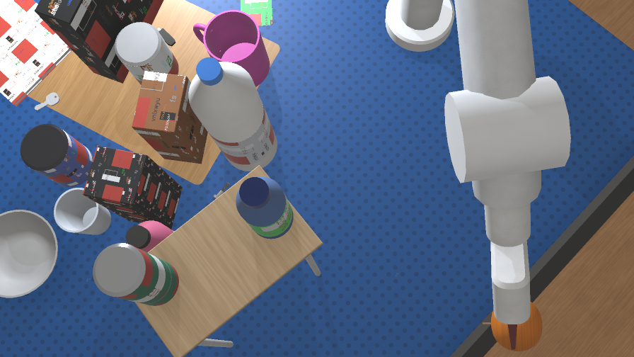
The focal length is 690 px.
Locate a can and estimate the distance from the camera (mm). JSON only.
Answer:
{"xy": [56, 155], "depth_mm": 1029}

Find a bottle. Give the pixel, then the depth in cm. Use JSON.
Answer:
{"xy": [233, 113], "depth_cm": 88.2}

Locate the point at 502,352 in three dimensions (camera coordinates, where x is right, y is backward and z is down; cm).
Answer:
(50.8, -189.8, 47.7)

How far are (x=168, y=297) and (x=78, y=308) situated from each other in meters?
0.37

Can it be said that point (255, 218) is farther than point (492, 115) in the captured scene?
Yes

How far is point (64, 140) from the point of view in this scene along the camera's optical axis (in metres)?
1.03

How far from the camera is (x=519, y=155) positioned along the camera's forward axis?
60.7 cm

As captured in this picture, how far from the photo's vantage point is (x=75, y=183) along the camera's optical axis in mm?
1113

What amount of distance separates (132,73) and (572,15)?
72.5 cm

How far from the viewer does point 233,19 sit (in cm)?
108.8

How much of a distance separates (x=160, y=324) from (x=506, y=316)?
1.261ft

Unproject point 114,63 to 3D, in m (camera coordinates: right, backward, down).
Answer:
(-0.328, -1.117, -0.186)

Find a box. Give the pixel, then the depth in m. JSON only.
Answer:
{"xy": [132, 186], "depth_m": 0.926}

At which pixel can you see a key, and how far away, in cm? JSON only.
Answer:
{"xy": [49, 101], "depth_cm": 116.8}

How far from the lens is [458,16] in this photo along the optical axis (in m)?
0.64

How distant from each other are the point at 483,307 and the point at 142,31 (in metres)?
0.67

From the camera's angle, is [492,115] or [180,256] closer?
[492,115]

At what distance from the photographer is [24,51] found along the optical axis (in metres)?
1.19

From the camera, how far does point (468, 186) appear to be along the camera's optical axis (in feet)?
3.56

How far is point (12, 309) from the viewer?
108.8 cm

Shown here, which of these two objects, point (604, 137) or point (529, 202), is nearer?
point (529, 202)
